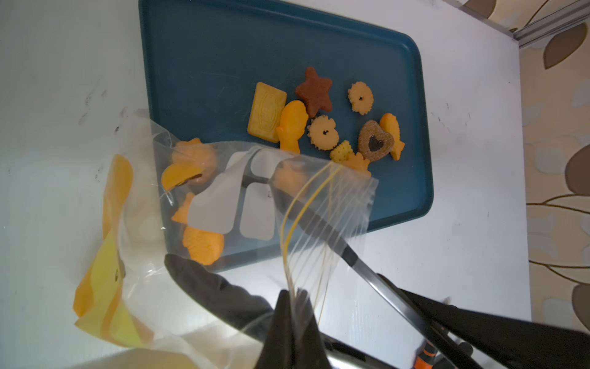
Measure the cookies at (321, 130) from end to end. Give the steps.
True size ≈ 4.1 cm
Edge pixels: (318, 116), (327, 150)
Apparent size = √((327 − 318)² + (150 − 116)²) = 35 px
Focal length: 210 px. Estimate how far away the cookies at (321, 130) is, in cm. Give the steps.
Depth = focal length × true size / apparent size = 210 × 4.1 / 35 = 24.6 cm
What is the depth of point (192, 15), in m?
0.21
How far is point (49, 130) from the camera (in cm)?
16.5
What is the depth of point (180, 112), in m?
0.20
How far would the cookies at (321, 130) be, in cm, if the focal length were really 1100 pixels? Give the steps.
Depth = focal length × true size / apparent size = 1100 × 4.1 / 35 = 128.9 cm
